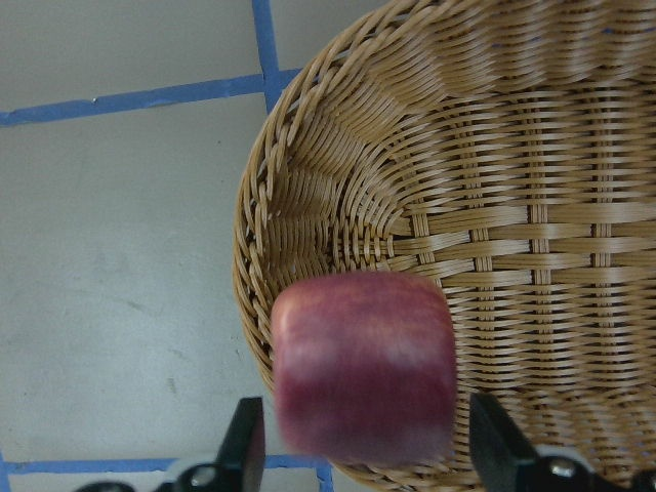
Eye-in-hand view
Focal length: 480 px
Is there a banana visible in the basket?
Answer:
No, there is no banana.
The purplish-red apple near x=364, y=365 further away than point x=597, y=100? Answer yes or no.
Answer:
no
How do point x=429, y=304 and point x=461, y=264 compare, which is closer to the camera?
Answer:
point x=429, y=304
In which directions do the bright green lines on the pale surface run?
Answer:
The lines on the pale surface are blue rather than green, and they run both across and up and down the image.
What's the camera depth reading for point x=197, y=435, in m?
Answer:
0.320m
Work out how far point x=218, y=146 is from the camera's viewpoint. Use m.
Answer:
0.280m
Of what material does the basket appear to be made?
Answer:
The basket appears to be made of woven wicker or a similar plant fibre.
